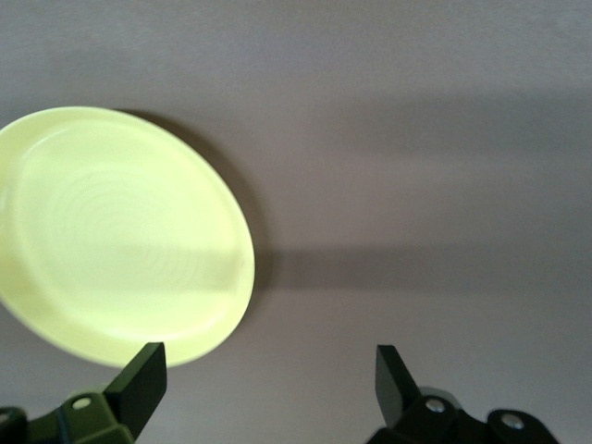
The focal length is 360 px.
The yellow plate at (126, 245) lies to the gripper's left.
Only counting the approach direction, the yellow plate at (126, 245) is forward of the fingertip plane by 8 centimetres.
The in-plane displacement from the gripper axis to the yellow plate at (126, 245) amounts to 10 centimetres left and 4 centimetres up.
